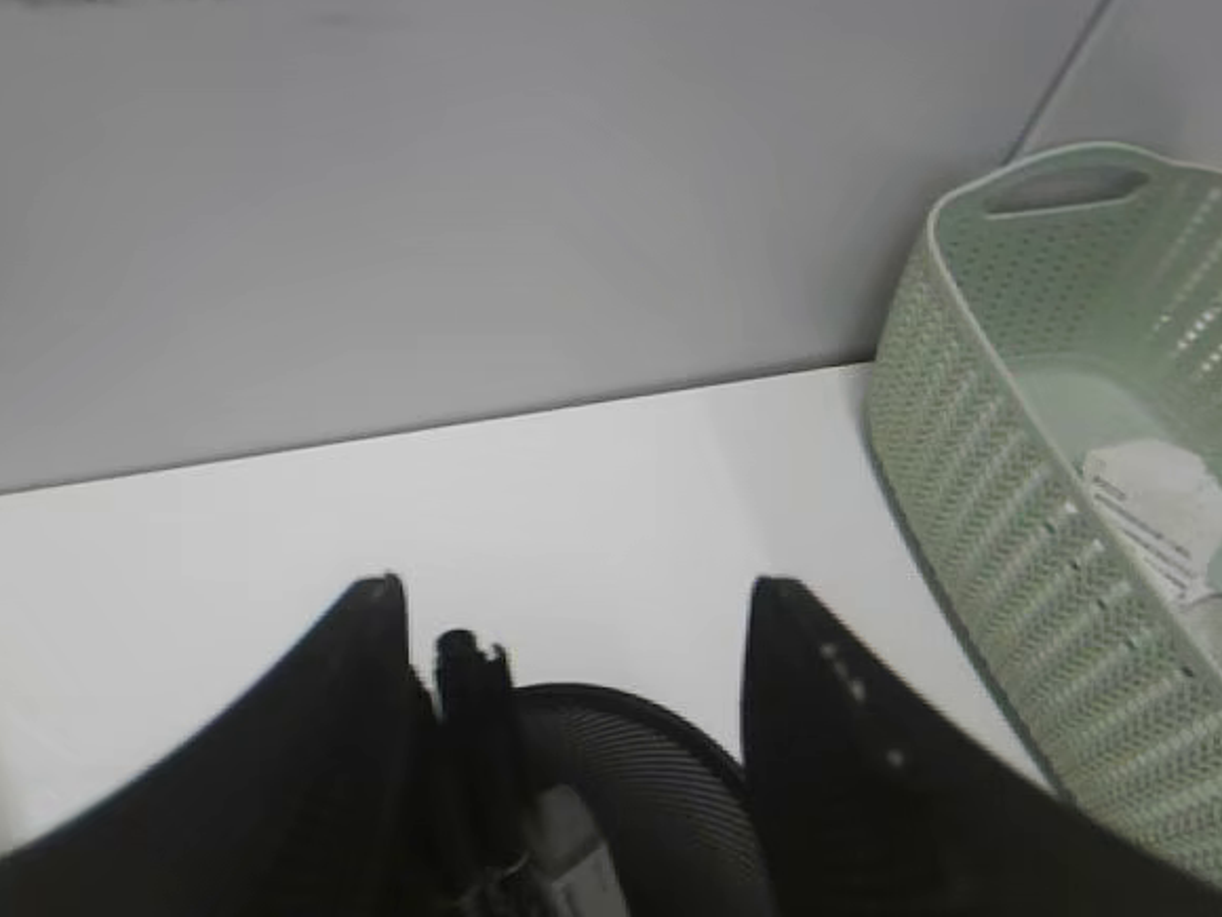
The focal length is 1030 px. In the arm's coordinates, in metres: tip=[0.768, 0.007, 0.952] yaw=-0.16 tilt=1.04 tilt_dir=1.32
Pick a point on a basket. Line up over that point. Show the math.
Basket: at (1054, 327)
Going straight down, the gripper lands at: (498, 854)
Gap right in the picture ≈ 0.211 m
Gap up in the picture ≈ 0.211 m
Picture right, in the arm's axes = (cos(yaw), sin(yaw)) = (cos(-0.16), sin(-0.16)) = (0.987, -0.159)
Picture up, in the arm's axes = (-sin(yaw), cos(yaw)) = (0.159, 0.987)
Move = gap right × picture right + gap up × picture up = 0.211 × (0.987, -0.159) + 0.211 × (0.159, 0.987) = (0.242, 0.175) m
Target = tip + move = (0.768, 0.007) + (0.242, 0.175) = (1.010, 0.182) m
Length of the move = √(0.242² + 0.175²) = 0.299 m
Lined up already (within 0.02 m)? 0.299 ≥ 0.02, so no
